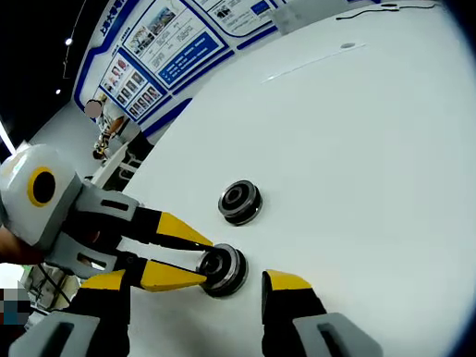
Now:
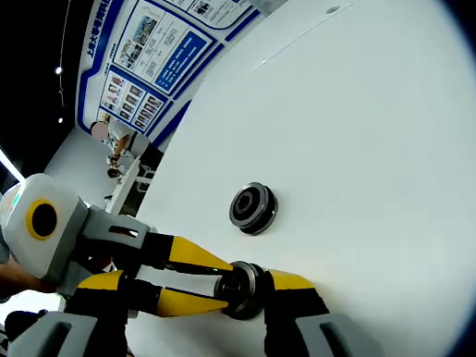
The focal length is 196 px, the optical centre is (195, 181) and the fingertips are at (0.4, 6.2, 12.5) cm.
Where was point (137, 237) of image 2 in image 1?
[127, 210]
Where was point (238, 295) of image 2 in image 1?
[217, 274]
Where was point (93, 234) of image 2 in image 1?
[85, 206]
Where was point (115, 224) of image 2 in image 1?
[107, 198]
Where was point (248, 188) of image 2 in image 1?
[239, 184]
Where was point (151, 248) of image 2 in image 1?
[139, 221]
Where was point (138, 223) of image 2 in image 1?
[128, 198]
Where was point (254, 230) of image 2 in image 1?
[238, 221]
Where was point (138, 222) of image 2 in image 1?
[128, 197]
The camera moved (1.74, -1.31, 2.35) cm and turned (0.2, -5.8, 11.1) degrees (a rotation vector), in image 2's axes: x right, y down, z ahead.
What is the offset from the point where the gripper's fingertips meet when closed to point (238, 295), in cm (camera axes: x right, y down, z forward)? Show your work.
In image 1: (217, 274)
Lens distortion: too large to triangulate
Depth ~ 11.2 cm
Right of the camera ~ 2.8 cm
Down from the camera ~ 7.6 cm
Offset = (right, down, depth) - fingertips = (2.8, 7.6, 11.2) - (0.4, 6.2, 12.5) = (2.4, 1.4, -1.3) cm
Would closing now pinch that exact spot? maybe
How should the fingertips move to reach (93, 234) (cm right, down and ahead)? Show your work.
In image 1: (85, 206)
Lens distortion: too large to triangulate
Depth ~ 13.5 cm
Right of the camera ~ -8.0 cm
Down from the camera ~ 4.2 cm
Offset = (right, down, depth) - fingertips = (-8.0, 4.2, 13.5) - (0.4, 6.2, 12.5) = (-8.4, -2.0, 1.0) cm
Would closing now pinch that exact spot? no
